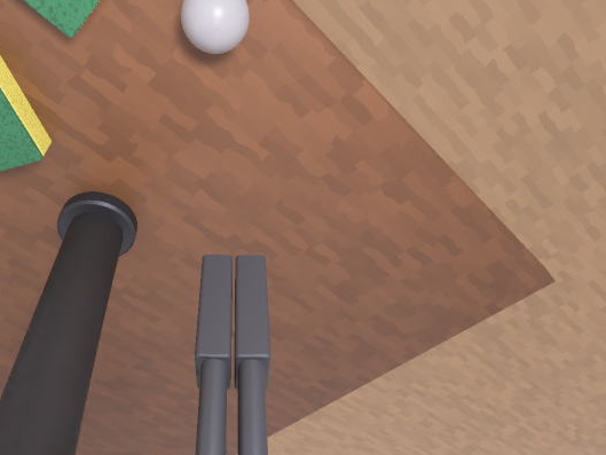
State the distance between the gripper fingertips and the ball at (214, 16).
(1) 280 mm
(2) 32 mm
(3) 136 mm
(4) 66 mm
1
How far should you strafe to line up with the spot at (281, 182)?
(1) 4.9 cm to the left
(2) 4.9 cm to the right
2
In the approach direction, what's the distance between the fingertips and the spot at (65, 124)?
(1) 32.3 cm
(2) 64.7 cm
1
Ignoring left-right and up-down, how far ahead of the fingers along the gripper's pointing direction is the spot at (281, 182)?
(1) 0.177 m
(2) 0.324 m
2
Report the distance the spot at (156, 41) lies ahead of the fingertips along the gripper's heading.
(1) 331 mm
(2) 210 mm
1
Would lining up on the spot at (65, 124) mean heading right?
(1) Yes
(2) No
2
